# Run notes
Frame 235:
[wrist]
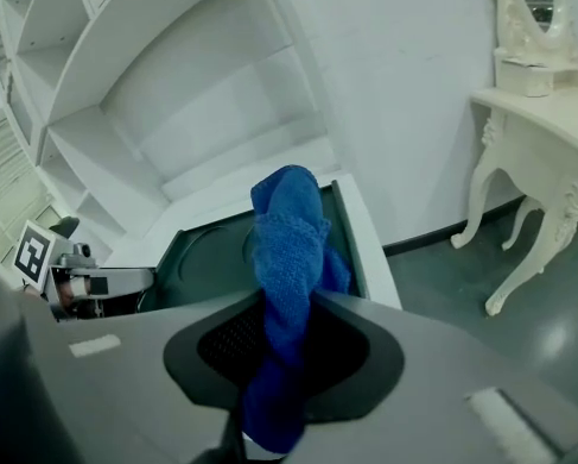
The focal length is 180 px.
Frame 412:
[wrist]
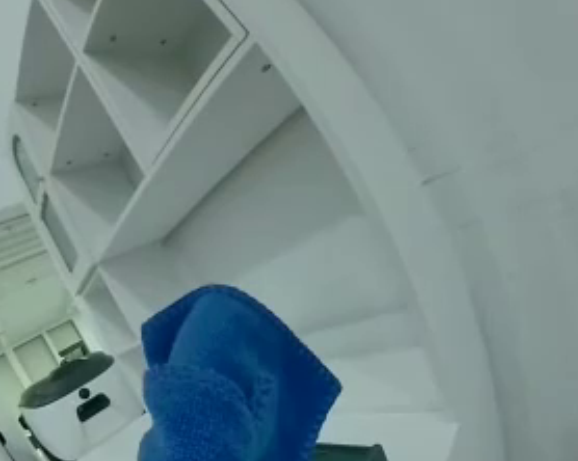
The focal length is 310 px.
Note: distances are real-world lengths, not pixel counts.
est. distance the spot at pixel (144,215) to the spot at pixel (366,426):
616 millimetres
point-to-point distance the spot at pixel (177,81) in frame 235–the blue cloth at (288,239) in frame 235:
633 millimetres
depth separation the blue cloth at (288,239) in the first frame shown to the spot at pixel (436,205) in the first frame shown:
573 millimetres
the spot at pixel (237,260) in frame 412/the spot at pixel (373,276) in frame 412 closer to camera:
the spot at pixel (373,276) in frame 412
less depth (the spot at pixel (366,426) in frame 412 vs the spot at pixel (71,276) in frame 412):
the spot at pixel (366,426) in frame 412
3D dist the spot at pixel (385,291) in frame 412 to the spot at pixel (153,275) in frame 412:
644 millimetres
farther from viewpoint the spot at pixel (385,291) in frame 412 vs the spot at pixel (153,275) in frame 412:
the spot at pixel (153,275) in frame 412
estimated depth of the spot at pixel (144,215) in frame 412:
679 millimetres
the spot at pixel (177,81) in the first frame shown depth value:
377 millimetres
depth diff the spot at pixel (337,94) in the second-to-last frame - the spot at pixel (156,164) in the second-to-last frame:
-198 millimetres
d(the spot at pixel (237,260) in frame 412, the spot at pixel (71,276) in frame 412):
599 millimetres
